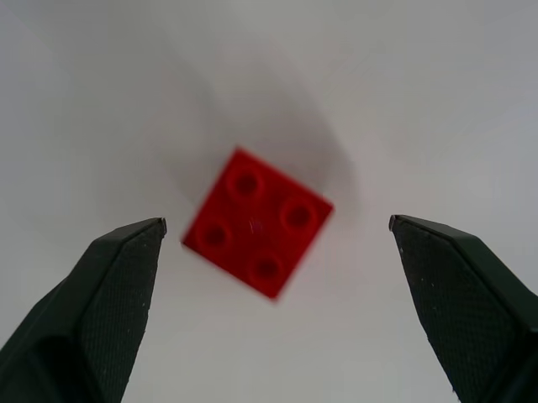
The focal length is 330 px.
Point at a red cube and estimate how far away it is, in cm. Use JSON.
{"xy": [258, 220], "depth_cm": 10.3}
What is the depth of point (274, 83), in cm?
13.1
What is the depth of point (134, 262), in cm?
7.9
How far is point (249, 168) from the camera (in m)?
0.10
